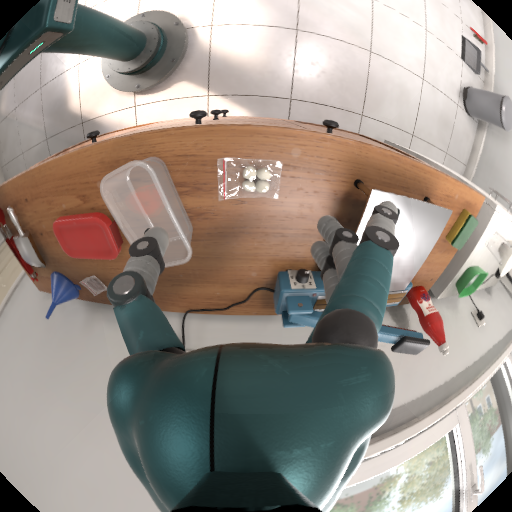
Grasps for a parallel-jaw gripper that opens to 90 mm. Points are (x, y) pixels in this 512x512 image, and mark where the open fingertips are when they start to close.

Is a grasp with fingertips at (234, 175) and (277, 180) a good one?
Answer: Yes

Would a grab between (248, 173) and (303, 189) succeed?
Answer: No

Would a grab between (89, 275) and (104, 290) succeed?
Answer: Yes

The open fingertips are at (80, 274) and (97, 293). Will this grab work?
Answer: No

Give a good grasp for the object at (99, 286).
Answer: [[88, 275], [102, 291]]

